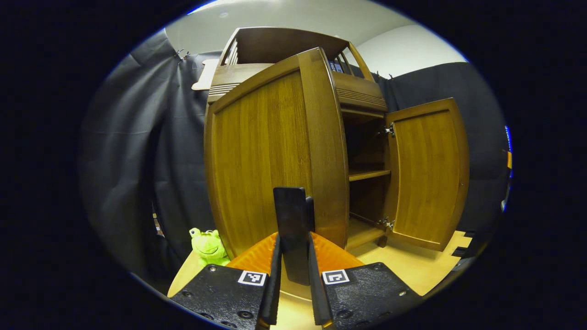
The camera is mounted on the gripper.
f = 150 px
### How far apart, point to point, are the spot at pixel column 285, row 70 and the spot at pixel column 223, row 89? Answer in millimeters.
202

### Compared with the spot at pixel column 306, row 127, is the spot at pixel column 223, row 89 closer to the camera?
no

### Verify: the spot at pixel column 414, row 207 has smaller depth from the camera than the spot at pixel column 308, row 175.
no

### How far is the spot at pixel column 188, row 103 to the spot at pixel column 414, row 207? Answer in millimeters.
1093

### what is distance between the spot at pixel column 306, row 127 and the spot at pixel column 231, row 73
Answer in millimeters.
308

